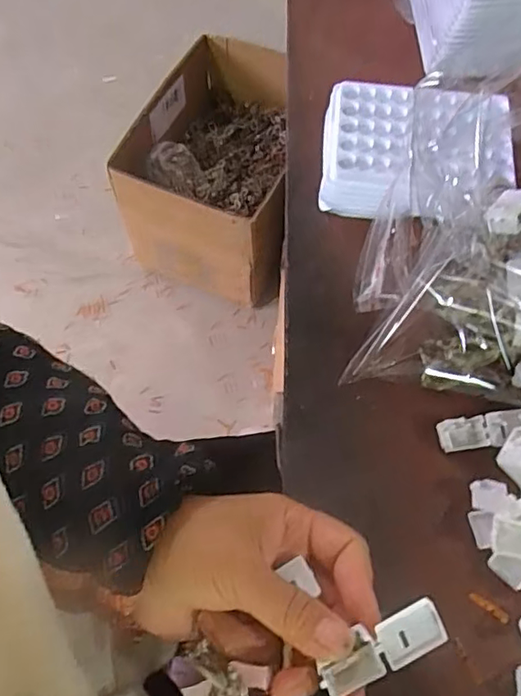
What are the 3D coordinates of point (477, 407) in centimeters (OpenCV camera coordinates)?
(13.0, 3.4, 34.3)

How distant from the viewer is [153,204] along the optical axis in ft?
3.033

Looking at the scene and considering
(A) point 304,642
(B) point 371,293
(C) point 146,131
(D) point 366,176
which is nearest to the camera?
(A) point 304,642

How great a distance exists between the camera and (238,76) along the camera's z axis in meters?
1.170

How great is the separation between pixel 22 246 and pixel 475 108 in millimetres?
1131

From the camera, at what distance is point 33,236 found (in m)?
1.272

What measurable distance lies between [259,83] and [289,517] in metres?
1.111

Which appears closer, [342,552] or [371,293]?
[342,552]

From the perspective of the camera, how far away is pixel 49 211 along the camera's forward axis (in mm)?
1295

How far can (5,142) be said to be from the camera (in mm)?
1381

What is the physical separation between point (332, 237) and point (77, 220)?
1.007m

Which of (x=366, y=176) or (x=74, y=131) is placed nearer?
(x=366, y=176)

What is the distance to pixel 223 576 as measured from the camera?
0.255 m

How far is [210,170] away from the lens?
1059mm

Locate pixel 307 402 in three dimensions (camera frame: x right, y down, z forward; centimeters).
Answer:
(2.9, 3.2, 35.7)

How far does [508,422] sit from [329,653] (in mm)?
180

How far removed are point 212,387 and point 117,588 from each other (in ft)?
2.863

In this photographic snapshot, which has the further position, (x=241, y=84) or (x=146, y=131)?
(x=241, y=84)

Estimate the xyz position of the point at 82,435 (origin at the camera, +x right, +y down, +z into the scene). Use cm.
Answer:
(-9.2, 4.3, 29.1)

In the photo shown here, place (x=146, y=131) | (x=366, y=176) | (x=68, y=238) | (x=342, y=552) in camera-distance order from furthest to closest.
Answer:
(x=68, y=238) → (x=146, y=131) → (x=366, y=176) → (x=342, y=552)

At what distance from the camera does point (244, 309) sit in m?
1.164

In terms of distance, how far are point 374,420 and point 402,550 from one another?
0.075 metres

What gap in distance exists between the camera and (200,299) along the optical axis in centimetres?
117.8
